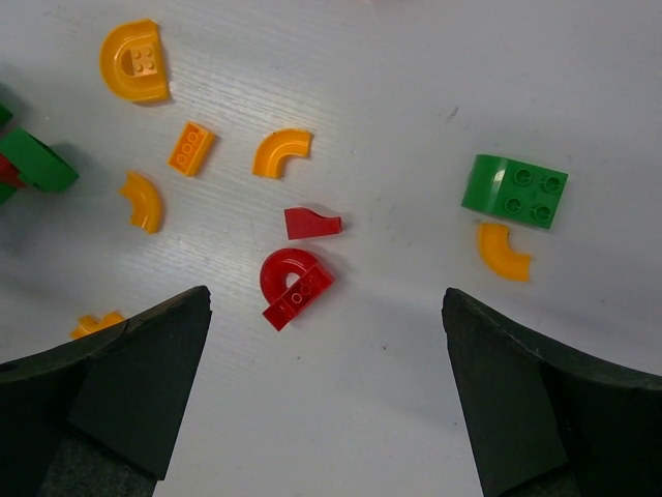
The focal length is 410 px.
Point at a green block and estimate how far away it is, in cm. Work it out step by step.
Position in the image: (515, 191)
Edge pixels: (470, 179), (559, 202)
Size in the image = √((559 − 470)² + (202 − 179)²) = 92 px
Real size ≈ 4.9 cm
Depth = focal length × real size / size in the image = 410 × 4.9 / 92 = 21.8 cm
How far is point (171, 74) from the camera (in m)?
0.259
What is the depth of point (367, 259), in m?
0.257
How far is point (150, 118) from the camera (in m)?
0.265
